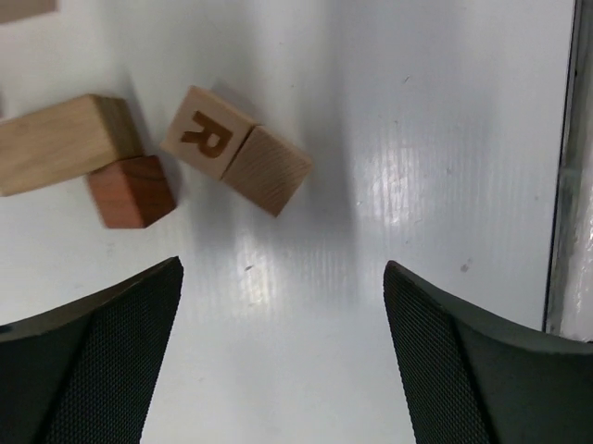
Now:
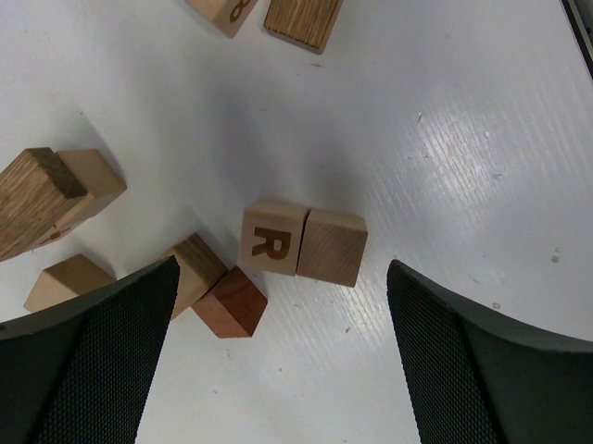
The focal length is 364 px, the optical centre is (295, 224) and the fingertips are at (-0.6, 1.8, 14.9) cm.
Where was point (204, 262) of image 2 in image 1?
[121, 131]
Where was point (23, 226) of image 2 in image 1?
out of view
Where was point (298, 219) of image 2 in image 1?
[247, 122]
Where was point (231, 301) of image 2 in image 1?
[137, 182]
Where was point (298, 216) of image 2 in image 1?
[248, 120]
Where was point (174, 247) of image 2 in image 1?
[94, 97]
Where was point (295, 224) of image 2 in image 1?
[242, 126]
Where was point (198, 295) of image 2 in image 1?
[100, 163]
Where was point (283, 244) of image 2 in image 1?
[219, 142]
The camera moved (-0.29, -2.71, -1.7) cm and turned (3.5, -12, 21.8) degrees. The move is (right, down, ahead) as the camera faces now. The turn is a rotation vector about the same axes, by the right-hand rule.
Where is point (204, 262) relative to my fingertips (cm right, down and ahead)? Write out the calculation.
In image 1: (121, 131)
Lens distortion: small
Corrected for the turn = (121, 131) rotated by (-3.5, 12, -21.8) degrees = (191, 211)
Disparity in y = 211 - 262 = -51 px
Pixels from centre = 211 - 224 = -13 px
Depth = (focal length · move down - pixels from centre · move ahead) / disparity = (364 · (-2.71) - (-13) · (-1.7)) / (-51) = (-986.44 - 22.1) / (-51) = -1008.54 / (-51) = 19.8 cm
Right of the camera = (x - centre x) · depth / focal length = (204 - 295) · 19.8 / 364 = -5.0 cm
Down from the camera = (y - centre y) · depth / focal length = (262 - 224) · 19.8 / 364 = 2.1 cm
From the fingertips = (right, down, depth) - fingertips = (-5.0, 2.1, 19.8) - (-0.6, 1.8, 14.9) = (-4.4, 0.3, 4.9) cm
Between the fingers? no
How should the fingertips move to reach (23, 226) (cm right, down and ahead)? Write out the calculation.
In image 1: out of view, so can't triangulate
Depth ≈ 17.6 cm
Right of the camera = (x - centre x) · depth / focal length = (23 - 295) · 17.6 / 364 = -13.2 cm
Down from the camera = (y - centre y) · depth / focal length = (226 - 224) · 17.6 / 364 = 0.1 cm
From the fingertips = (right, down, depth) - fingertips = (-13.2, 0.1, 17.6) - (-0.6, 1.8, 14.9) = (-12.6, -1.7, 2.7) cm
Between the fingers? no
